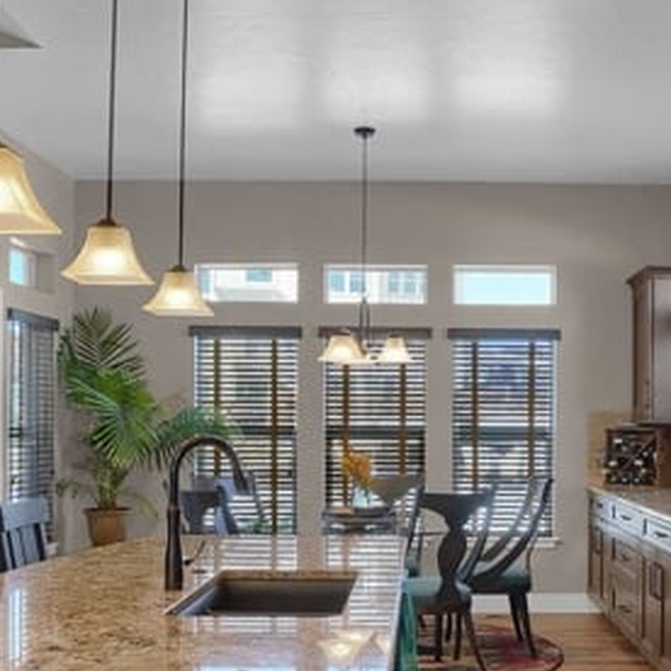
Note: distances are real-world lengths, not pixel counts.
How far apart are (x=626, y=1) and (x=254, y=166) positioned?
347 centimetres

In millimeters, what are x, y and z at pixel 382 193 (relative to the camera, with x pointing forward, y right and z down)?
(7652, 350, -982)

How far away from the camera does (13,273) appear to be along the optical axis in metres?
6.94

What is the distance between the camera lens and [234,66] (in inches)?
212

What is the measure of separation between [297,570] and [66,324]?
4.86 metres

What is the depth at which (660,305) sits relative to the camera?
6.71 m

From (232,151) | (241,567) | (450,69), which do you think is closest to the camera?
(241,567)

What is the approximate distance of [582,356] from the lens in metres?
7.41

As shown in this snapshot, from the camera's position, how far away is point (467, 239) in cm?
756

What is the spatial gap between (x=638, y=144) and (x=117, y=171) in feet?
11.7

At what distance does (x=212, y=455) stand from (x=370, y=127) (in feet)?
9.15

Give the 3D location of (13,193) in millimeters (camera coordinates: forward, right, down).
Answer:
(2533, -706, -307)

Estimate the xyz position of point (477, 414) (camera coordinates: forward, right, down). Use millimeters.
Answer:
(7457, 1005, 560)

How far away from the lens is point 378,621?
7.81 ft

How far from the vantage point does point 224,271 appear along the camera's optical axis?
776cm

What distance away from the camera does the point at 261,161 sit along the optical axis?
722 centimetres

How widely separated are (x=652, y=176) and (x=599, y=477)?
2101mm

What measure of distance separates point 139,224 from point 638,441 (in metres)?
3.80

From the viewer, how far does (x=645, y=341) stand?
22.4ft

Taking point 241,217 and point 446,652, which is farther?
point 241,217

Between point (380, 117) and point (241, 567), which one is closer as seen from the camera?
point (241, 567)

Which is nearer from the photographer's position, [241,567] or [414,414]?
[241,567]

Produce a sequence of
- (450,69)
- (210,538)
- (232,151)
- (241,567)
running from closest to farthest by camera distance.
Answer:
(241,567), (210,538), (450,69), (232,151)
